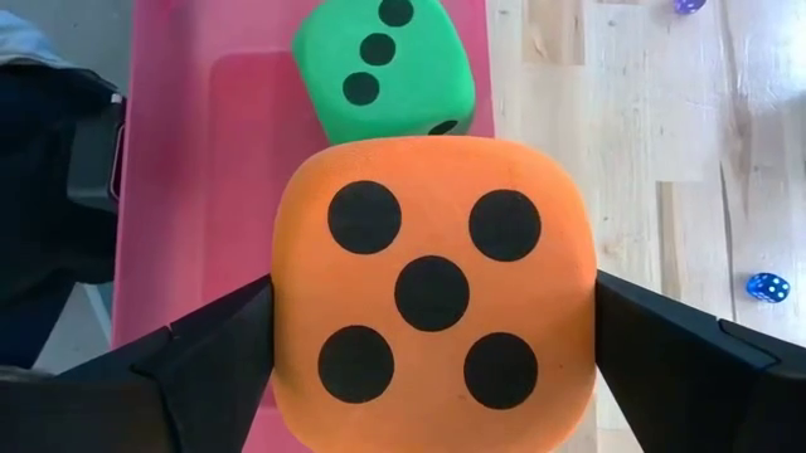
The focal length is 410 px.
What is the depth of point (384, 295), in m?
0.095
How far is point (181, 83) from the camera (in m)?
0.254
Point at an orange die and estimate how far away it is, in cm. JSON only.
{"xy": [432, 296], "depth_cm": 9.5}
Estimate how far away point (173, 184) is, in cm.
24.2
